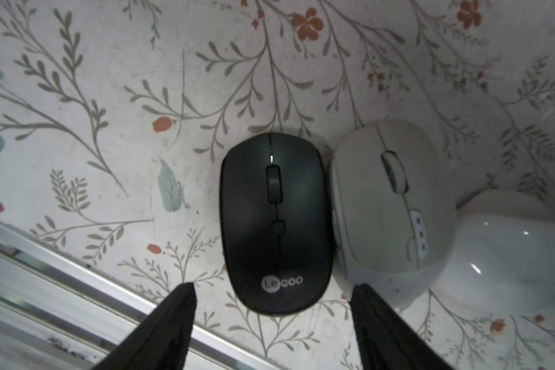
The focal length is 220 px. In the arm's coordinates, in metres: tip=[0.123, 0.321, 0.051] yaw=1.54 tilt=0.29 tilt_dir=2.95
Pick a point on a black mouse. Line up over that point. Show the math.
Black mouse: at (276, 204)
Spot straight below the gripper: (277, 274)
Error right in the image ≈ -0.001 m
Error up in the image ≈ 0.032 m
Image right, in the arm's axes = (cos(yaw), sin(yaw)) = (cos(1.54), sin(1.54)) = (0.031, 1.000)
Image up, in the arm's axes = (-sin(yaw), cos(yaw)) = (-1.000, 0.031)
Move = error right * image right + error up * image up = -0.001 * (0.031, 1.000) + 0.032 * (-1.000, 0.031) = (-0.032, 0.000) m
New position = tip + move = (0.123, 0.321) + (-0.032, 0.000) = (0.091, 0.321) m
Length of the move = sqrt((-0.032)^2 + 0.000^2) = 0.032 m
Lined up already (within 0.02 m)? 0.032 >= 0.02, so no
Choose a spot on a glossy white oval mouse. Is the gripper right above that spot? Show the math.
Glossy white oval mouse: at (524, 261)
Spot straight below the gripper: (277, 274)
Error right in the image ≈ 0.142 m
Error up in the image ≈ -0.002 m
Image right, in the arm's axes = (cos(yaw), sin(yaw)) = (cos(1.54), sin(1.54)) = (0.031, 1.000)
Image up, in the arm's axes = (-sin(yaw), cos(yaw)) = (-1.000, 0.031)
Move = error right * image right + error up * image up = 0.142 * (0.031, 1.000) + (-0.002) * (-1.000, 0.031) = (0.006, 0.142) m
New position = tip + move = (0.123, 0.321) + (0.006, 0.142) = (0.129, 0.463) m
Length of the move = sqrt(0.006^2 + 0.142^2) = 0.142 m
Lined up (within 0.02 m)? 0.142 >= 0.02, so no
